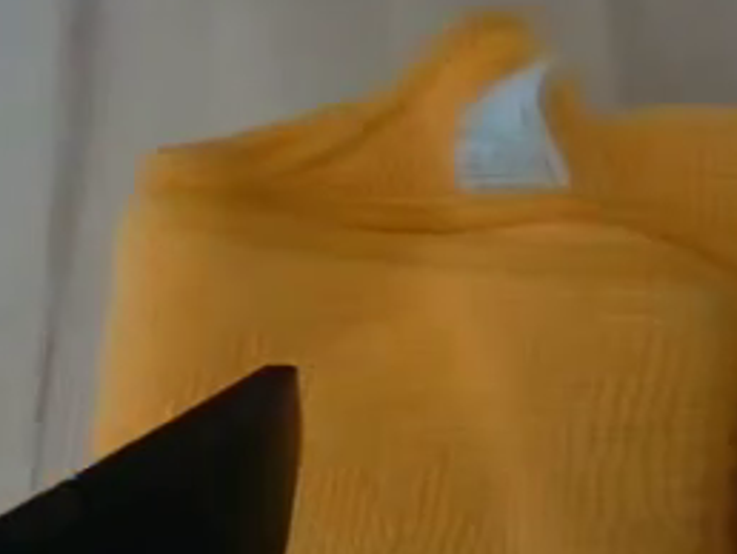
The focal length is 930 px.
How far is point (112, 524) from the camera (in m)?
0.07
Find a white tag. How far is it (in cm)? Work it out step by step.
Pixel: (507, 147)
Opposite edges: (496, 86), (516, 187)
Apparent size = √((516 - 496)² + (187 - 86)²) = 103 px
Real size ≈ 1.6 cm
Depth = focal length · real size / apparent size = 930 · 1.6 / 103 = 14.4 cm
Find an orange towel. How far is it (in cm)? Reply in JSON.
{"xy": [527, 269], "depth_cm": 13.0}
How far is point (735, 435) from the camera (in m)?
0.12
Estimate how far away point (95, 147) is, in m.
0.22
